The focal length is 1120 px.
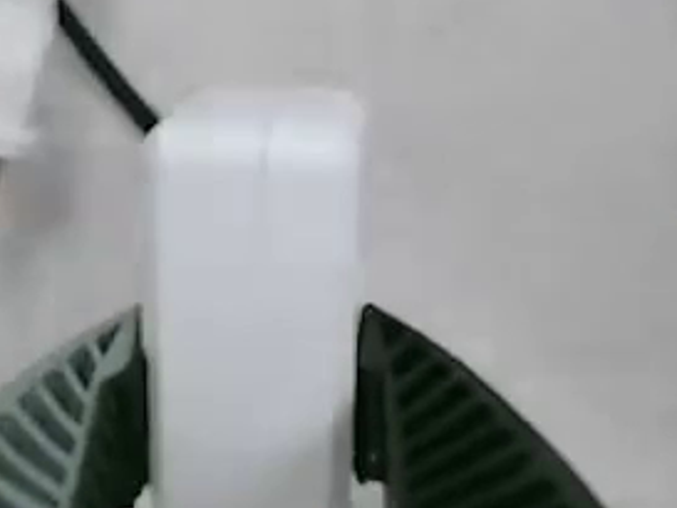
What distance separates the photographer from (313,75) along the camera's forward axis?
0.178 m

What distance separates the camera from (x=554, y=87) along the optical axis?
0.576 ft

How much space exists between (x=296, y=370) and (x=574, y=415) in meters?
0.082

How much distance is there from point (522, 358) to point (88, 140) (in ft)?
0.260

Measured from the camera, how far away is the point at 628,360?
18.4 cm

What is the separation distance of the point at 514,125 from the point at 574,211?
0.054 ft

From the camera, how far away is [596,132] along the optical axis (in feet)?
0.579

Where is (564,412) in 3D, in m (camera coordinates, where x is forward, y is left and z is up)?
(0.187, -0.036, -0.025)

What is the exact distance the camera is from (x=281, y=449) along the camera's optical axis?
11.9 centimetres

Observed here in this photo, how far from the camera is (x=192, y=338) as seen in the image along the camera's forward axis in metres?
0.116

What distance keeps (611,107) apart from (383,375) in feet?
0.248

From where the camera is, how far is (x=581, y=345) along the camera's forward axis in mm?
184

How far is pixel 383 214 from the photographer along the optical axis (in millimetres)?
182

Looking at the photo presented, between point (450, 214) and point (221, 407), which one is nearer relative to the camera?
point (221, 407)

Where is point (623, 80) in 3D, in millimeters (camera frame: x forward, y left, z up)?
(175, -44, 27)

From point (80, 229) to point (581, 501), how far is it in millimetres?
110

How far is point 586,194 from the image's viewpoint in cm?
17.8

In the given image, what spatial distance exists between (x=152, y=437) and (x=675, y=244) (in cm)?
9.5

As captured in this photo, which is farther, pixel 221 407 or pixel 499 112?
pixel 499 112

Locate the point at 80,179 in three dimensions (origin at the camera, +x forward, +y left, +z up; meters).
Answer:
(0.185, 0.043, 0.012)
